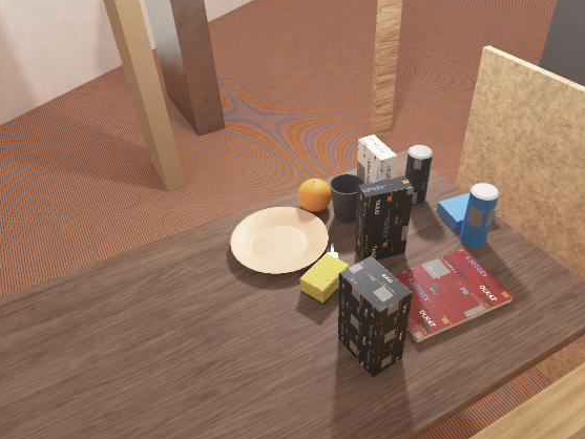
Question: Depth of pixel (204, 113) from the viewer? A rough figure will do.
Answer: Around 253 centimeters

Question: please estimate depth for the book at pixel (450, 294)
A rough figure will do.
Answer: Around 88 centimeters

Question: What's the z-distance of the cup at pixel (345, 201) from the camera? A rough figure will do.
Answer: Around 102 centimeters

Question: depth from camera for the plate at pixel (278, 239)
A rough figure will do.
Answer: Around 104 centimeters

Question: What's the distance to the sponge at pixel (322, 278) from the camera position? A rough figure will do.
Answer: Around 90 centimeters

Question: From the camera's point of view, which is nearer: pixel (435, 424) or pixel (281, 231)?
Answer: Pixel (435, 424)

